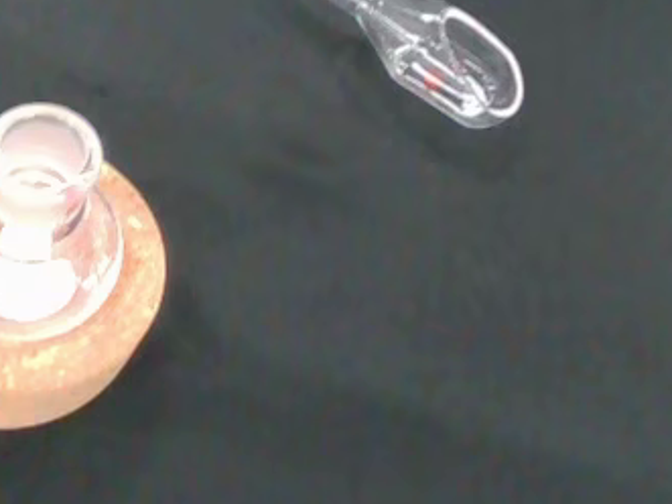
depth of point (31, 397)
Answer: About 35.3 cm.
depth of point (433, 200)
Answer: About 45.7 cm.
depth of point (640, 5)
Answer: About 55.2 cm.
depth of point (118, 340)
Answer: About 36.0 cm.
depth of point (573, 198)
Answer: About 48.5 cm.
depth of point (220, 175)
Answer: About 42.6 cm.
